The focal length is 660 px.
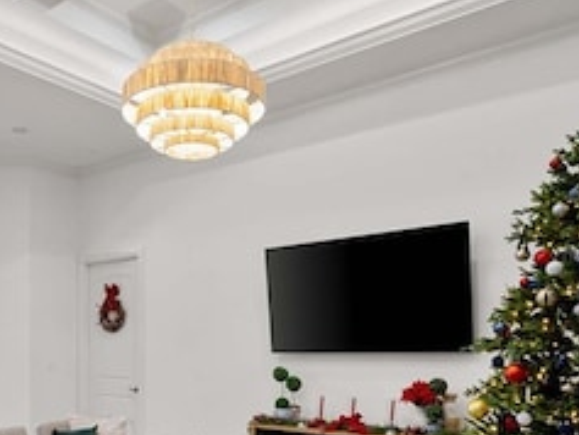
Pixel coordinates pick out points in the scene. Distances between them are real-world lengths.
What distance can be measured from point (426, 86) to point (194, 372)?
2807 mm

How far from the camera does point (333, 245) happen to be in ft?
16.6

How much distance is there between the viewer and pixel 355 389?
4.90m

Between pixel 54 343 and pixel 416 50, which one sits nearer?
pixel 416 50

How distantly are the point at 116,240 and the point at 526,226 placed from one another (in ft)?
12.7

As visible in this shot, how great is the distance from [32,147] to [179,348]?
2.30m

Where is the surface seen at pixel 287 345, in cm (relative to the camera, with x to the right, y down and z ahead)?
(-4, 100, 513)

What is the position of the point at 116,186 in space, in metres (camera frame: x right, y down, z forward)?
(-1.73, -0.30, 6.49)

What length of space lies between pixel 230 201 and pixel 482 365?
93.0 inches

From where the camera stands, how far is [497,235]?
15.2ft

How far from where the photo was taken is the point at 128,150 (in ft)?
20.4

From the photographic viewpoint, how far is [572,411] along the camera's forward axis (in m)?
3.31

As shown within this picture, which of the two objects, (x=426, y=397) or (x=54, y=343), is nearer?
(x=426, y=397)

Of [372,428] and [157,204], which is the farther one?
[157,204]

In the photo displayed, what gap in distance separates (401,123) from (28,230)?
3523 mm

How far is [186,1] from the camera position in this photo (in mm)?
4696

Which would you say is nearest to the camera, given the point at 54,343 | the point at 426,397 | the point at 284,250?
the point at 426,397

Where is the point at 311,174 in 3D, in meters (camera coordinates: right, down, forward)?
(0.12, -0.29, 5.39)

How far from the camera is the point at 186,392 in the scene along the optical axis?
5.62 meters

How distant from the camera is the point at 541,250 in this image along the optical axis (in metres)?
3.63

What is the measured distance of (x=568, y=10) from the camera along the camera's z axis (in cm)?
447

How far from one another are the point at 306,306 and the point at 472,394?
1.69 metres

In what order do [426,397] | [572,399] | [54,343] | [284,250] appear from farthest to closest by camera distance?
[54,343] > [284,250] > [426,397] > [572,399]
